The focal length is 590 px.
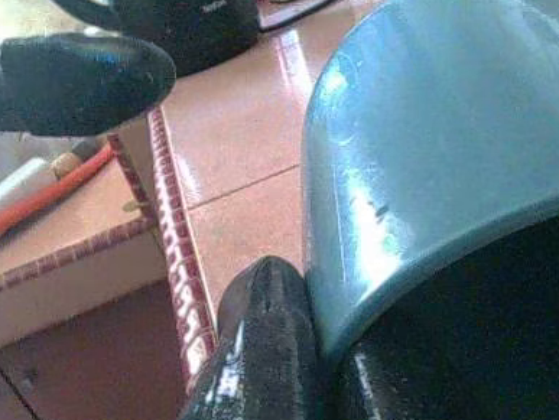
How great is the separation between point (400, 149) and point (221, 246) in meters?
0.190

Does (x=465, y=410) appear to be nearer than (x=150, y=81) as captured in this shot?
Yes

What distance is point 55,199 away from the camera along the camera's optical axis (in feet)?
2.145

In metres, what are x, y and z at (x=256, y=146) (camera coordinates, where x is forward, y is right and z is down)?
(0.347, -0.014, -0.037)

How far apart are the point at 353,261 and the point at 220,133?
0.327 meters

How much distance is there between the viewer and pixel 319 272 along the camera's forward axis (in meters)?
0.073

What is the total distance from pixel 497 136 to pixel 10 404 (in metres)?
0.711

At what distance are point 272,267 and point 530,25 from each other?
46 mm

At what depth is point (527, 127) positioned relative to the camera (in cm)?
6.2

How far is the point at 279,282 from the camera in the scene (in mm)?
73

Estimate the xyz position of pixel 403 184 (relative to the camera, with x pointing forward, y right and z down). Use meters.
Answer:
(0.067, 0.014, -0.003)

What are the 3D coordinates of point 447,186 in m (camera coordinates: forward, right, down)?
(0.062, 0.018, -0.002)

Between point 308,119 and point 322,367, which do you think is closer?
point 322,367

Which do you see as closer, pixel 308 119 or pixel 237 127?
pixel 308 119

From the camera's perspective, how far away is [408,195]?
65mm

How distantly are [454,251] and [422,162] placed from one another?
13 millimetres

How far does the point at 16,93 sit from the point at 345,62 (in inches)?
4.47

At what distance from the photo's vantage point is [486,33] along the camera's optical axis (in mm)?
80

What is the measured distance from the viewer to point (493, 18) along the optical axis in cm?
8.2

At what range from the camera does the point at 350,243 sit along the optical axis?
69mm

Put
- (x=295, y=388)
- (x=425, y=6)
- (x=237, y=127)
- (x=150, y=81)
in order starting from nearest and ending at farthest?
(x=295, y=388), (x=425, y=6), (x=150, y=81), (x=237, y=127)

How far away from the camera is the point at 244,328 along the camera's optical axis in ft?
0.206

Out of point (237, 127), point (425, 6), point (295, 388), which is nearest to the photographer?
point (295, 388)
